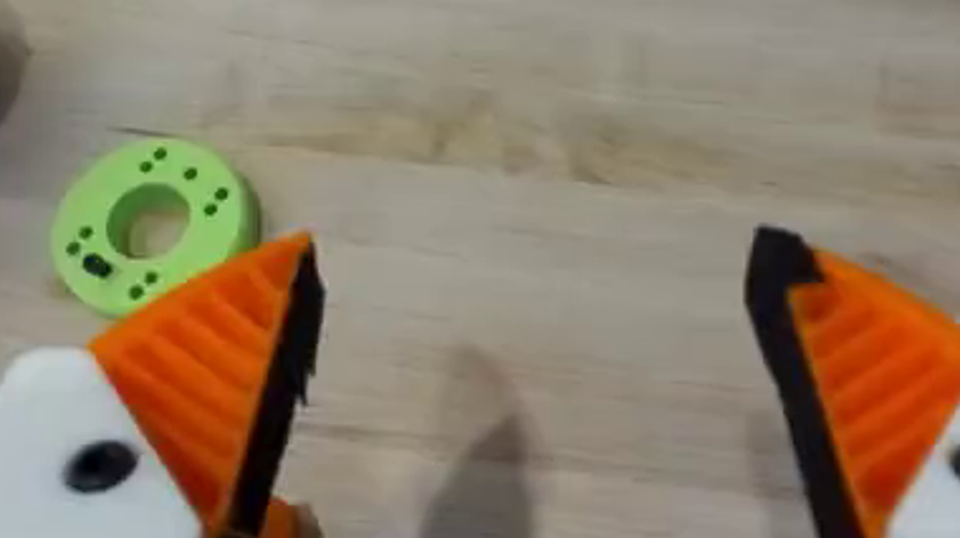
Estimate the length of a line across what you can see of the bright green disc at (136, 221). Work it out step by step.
Actual size ~ 9.0 cm
Edge pixels: (53, 266), (236, 169)
Apparent size = sqrt((236 - 53)**2 + (266 - 169)**2) = 207 px
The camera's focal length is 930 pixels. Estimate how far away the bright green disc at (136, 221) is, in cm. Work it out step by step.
Distance = focal length * actual size / apparent size = 930 * 9.0 / 207 = 40.4 cm
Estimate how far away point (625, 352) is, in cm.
41.4
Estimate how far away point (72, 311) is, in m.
0.424
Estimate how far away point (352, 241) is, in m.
0.437
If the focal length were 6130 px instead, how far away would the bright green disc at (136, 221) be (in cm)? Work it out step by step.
Distance = focal length * actual size / apparent size = 6130 * 9.0 / 207 = 266.5 cm
